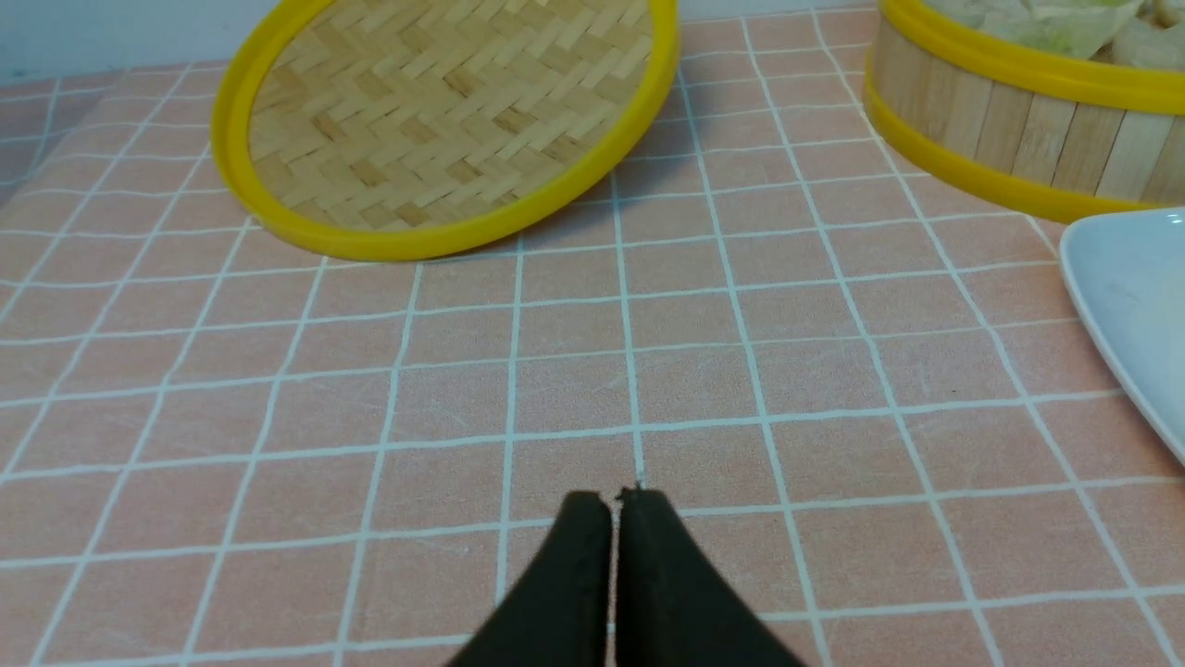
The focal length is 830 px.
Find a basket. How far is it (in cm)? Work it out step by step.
Position in the image: (1018, 139)
Opposite edges: (1004, 204), (1045, 53)
Size in the image = sqrt((1045 - 1004)^2 + (204 - 53)^2) = 156 px
Real size ≈ 7.0 cm
Depth = focal length * real size / size in the image = 830 * 7.0 / 156 = 37.2 cm
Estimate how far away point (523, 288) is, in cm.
37.6
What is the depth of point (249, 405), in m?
0.332
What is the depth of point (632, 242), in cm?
39.6
